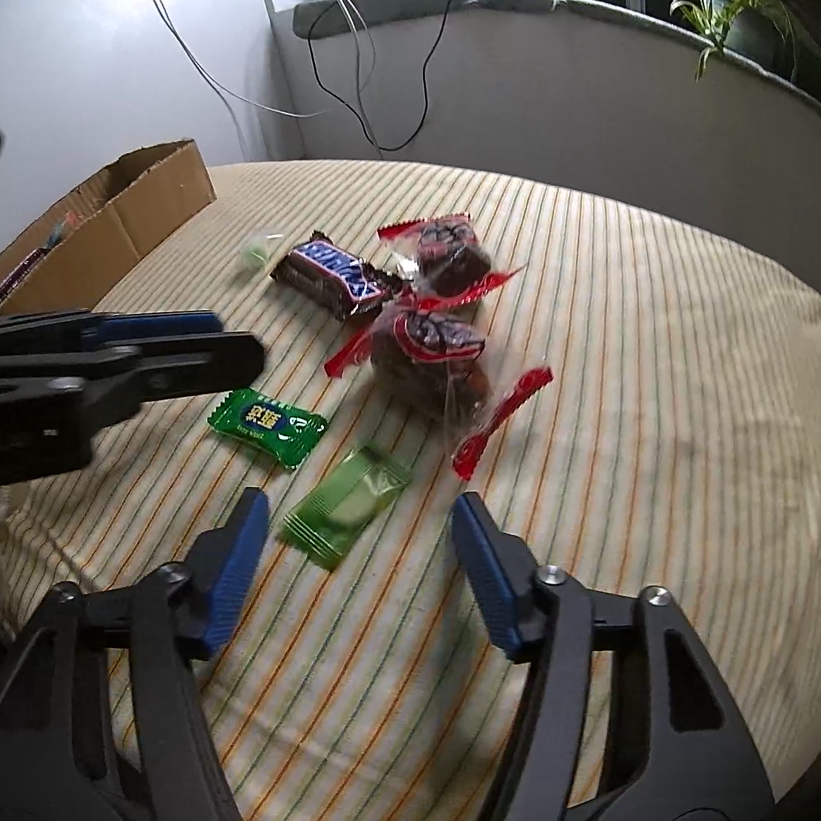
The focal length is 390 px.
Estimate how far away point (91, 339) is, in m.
0.12
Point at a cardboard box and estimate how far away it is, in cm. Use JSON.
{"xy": [137, 206], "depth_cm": 24.0}
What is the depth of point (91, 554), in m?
0.13
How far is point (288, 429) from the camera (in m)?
0.15
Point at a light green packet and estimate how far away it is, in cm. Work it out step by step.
Pixel: (345, 505)
Edge pixels: (301, 551), (387, 454)
Apparent span = sqrt((387 - 301)**2 + (551 - 454)**2) = 130 px
True span ~ 4.7 cm
Depth = focal length * true span / apparent span = 390 * 4.7 / 130 = 14.1 cm
